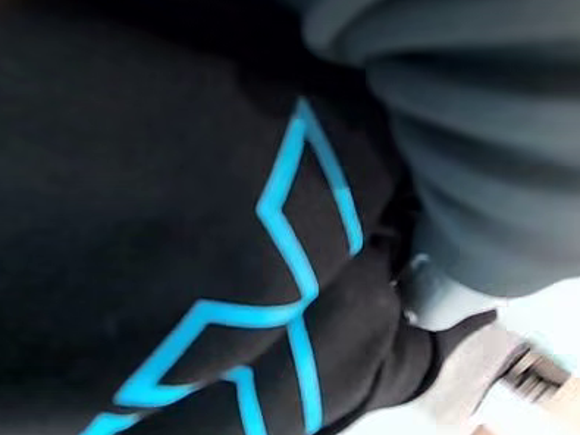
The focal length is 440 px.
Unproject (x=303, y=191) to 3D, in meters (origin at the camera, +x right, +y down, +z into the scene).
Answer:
(0.002, -0.004, 0.077)

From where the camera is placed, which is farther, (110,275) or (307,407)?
(307,407)

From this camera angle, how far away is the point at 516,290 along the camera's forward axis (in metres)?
0.097

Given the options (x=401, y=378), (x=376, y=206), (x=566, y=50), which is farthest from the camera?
(x=401, y=378)

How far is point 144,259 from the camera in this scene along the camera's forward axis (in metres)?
0.068

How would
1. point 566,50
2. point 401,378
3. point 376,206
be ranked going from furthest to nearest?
1. point 401,378
2. point 376,206
3. point 566,50

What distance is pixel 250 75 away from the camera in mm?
70

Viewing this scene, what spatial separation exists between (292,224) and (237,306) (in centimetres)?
1.7

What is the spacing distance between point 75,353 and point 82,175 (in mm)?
28

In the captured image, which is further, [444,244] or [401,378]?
[401,378]

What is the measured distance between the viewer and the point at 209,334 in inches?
2.95

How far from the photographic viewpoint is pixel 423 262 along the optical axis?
0.343 feet

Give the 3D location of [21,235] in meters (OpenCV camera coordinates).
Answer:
(-0.039, 0.003, 0.064)

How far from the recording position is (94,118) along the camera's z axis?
6.3 centimetres

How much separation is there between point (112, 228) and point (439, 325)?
3.49 inches

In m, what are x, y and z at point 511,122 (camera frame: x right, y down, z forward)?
(0.030, -0.013, 0.062)

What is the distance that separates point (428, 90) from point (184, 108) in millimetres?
35

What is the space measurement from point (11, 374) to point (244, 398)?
0.044m

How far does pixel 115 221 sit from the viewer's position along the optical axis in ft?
0.217

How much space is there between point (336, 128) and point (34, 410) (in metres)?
0.068

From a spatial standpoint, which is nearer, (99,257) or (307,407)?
(99,257)

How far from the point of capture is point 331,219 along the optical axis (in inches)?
3.19

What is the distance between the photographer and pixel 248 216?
73mm
